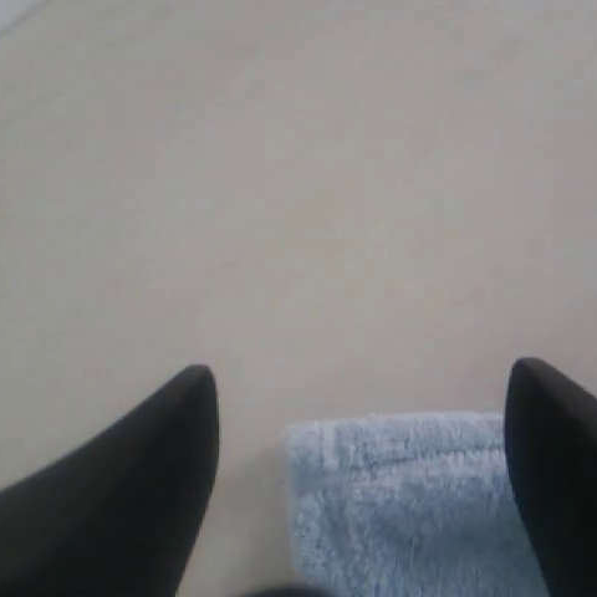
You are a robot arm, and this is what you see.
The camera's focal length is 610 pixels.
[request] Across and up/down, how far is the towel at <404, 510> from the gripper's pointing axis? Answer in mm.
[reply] right 12 mm, down 68 mm
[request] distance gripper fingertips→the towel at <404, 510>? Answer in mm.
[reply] about 88 mm
